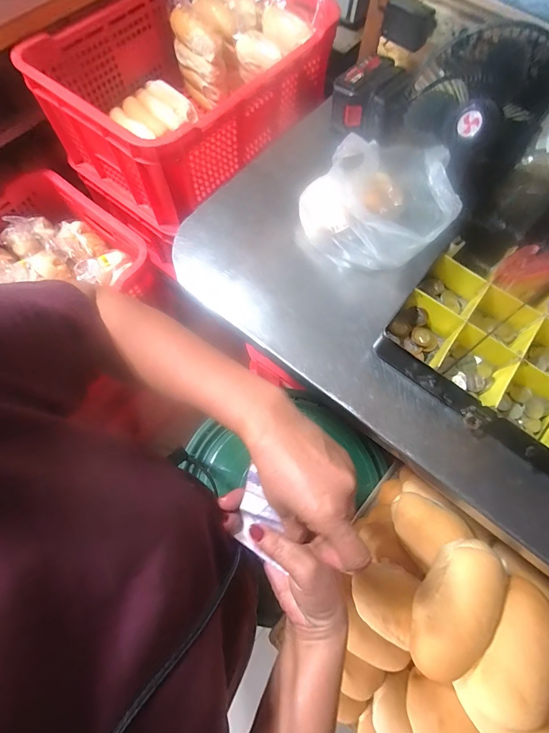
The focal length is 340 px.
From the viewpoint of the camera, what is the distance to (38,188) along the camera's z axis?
0.70 m

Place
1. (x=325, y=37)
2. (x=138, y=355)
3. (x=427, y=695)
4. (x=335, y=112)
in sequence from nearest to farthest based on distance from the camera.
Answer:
(x=138, y=355)
(x=427, y=695)
(x=335, y=112)
(x=325, y=37)

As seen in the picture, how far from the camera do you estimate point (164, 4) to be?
682mm

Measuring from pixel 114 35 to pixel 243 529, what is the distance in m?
0.87

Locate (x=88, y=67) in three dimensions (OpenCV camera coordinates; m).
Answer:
(-0.353, -0.567, 0.649)

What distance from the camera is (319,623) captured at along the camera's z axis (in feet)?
0.92

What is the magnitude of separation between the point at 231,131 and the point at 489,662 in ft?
2.79

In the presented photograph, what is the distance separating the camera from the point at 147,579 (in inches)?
8.29

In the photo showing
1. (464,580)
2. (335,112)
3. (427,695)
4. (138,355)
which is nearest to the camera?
(138,355)

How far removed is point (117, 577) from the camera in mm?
198

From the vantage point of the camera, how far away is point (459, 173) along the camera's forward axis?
46.8cm

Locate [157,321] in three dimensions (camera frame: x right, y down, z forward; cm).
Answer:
(-10.4, -3.9, 30.2)

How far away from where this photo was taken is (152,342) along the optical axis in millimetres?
293

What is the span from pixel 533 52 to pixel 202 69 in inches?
22.49

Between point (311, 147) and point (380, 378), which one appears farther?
point (311, 147)

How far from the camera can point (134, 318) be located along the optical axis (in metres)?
0.30

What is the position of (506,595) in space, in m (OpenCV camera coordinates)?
(0.284, 0.279, 0.417)

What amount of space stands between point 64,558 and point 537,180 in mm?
603

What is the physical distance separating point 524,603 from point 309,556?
326mm

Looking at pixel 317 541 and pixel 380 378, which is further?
pixel 380 378

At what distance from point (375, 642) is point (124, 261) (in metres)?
0.78

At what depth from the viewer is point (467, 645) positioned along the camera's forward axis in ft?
1.27
